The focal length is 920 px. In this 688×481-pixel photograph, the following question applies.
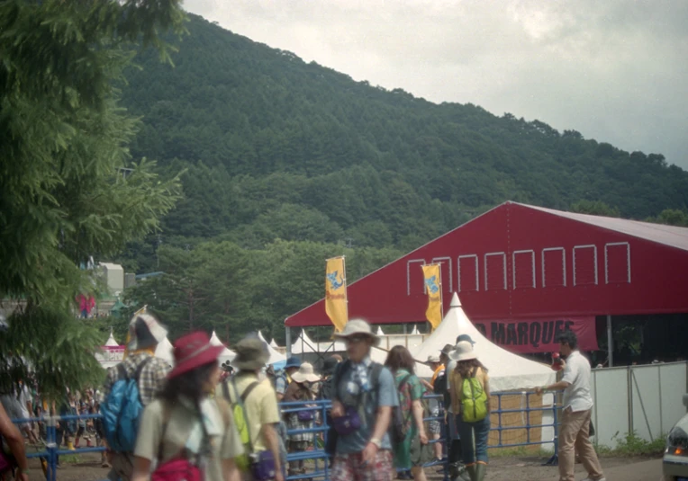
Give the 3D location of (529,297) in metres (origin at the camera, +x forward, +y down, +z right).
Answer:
(36.16, 2.23, 7.26)

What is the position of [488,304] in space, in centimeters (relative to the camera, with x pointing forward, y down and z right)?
(3741, 260, 587)

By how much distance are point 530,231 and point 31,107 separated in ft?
94.3

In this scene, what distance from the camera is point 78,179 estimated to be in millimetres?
14430

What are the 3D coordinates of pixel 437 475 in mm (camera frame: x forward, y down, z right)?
(13891, 3543, 1405)

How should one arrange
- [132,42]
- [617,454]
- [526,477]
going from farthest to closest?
[617,454], [526,477], [132,42]

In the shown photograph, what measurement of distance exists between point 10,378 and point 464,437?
22.3 feet

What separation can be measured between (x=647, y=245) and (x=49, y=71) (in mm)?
27305

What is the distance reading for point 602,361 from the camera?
38.7 meters

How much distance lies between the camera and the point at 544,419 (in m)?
16.1

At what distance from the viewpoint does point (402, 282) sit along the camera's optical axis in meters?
40.1

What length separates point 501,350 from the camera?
1902cm

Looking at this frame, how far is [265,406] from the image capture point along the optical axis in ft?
19.8

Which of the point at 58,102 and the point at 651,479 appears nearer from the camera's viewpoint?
the point at 58,102

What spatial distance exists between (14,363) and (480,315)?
26261 millimetres

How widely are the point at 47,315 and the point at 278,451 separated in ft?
25.6

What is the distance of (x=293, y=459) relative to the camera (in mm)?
10789

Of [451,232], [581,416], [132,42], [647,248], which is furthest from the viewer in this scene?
[451,232]

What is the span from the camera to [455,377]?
10.2 metres

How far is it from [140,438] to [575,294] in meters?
32.1

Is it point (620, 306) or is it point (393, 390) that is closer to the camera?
point (393, 390)

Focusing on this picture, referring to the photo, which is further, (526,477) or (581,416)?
(526,477)

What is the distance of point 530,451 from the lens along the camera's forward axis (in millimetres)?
16250
